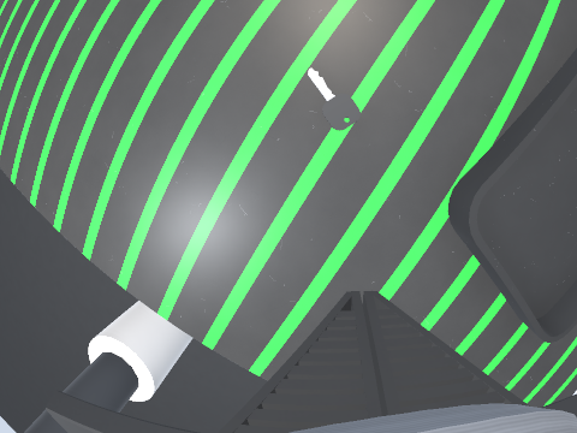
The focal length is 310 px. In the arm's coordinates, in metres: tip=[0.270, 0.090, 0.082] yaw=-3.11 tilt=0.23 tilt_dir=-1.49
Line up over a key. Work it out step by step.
Key: pixel (335, 105)
Where the gripper would land: (339, 209)
Gap right in the image ≈ -0.003 m
Gap up in the image ≈ 0.077 m
Image right, in the arm's axes = (cos(yaw), sin(yaw)) = (cos(-3.11), sin(-3.11)) = (-1.000, -0.032)
Image up, in the arm's axes = (-sin(yaw), cos(yaw)) = (0.032, -1.000)
Move = gap right · image right + gap up · image up = -0.003 · (-1.000, -0.032) + 0.077 · (0.032, -1.000) = (0.005, -0.077) m
Goal = tip + move = (0.270, 0.090) + (0.005, -0.077) = (0.275, 0.013) m
Length of the move = √(0.005² + (-0.077)²) = 0.077 m
Lined up to begin with (within 0.02 m)? 0.077 ≥ 0.02, so no
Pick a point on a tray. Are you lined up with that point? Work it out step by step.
Tray: pixel (570, 185)
Where the gripper would land: (339, 209)
Gap right in the image ≈ 0.219 m
Gap up in the image ≈ 0.022 m
Image right, in the arm's axes = (cos(yaw), sin(yaw)) = (cos(-3.11), sin(-3.11)) = (-1.000, -0.032)
Image up, in the arm's axes = (-sin(yaw), cos(yaw)) = (0.032, -1.000)
Move = gap right · image right + gap up · image up = 0.219 · (-1.000, -0.032) + 0.022 · (0.032, -1.000) = (-0.218, -0.029) m
Goal = tip + move = (0.270, 0.090) + (-0.218, -0.029) = (0.052, 0.061) m
Length of the move = √((-0.218)² + (-0.029)²) = 0.220 m
Lined up (within 0.02 m)? 0.220 ≥ 0.02, so no
